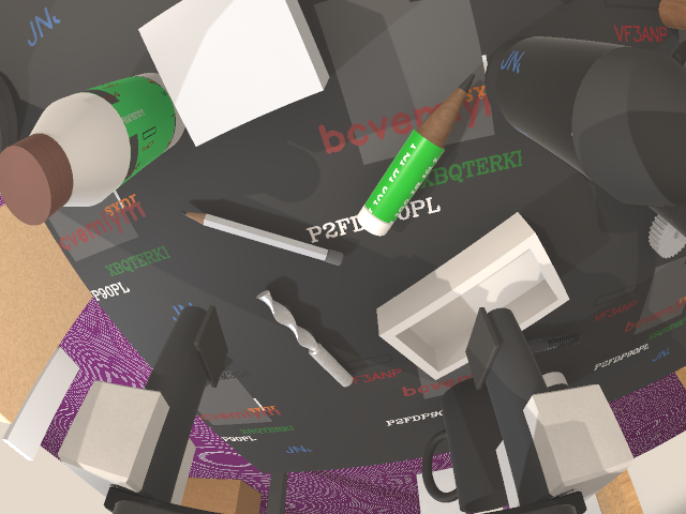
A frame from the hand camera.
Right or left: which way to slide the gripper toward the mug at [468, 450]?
Right.
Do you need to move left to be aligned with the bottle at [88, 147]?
Yes.
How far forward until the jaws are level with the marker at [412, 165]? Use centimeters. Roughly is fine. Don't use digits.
Eight centimetres.
